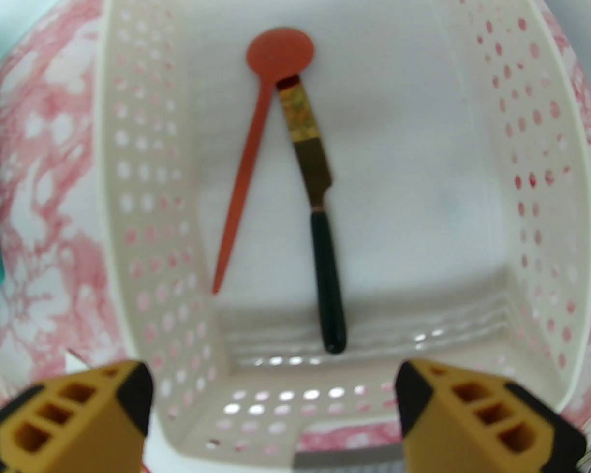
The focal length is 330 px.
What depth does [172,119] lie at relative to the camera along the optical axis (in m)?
0.169

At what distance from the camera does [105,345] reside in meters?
0.218

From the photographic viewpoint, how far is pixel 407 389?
8.7 cm

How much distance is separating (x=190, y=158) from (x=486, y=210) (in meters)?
0.185

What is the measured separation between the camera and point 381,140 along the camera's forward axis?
0.574ft

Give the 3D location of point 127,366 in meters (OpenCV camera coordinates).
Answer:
(-0.049, 0.039, 0.080)

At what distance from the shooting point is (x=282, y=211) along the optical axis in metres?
0.186

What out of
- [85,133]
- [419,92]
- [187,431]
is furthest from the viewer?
[85,133]

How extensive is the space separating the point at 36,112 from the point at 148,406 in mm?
299

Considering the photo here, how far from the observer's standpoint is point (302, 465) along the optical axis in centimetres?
11.2

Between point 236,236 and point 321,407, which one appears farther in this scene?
point 236,236

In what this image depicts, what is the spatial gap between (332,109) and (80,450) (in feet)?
0.632

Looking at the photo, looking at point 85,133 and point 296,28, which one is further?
point 85,133

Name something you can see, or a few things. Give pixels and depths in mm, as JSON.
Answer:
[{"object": "knife", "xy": [317, 206], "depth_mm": 180}, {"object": "spoon", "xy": [247, 161], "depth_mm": 186}, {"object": "white basket", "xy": [144, 185], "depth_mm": 141}]

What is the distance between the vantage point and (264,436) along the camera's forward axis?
0.132m

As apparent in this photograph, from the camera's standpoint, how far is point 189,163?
0.187 meters

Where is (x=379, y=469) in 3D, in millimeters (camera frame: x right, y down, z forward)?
(39, 104, 110)
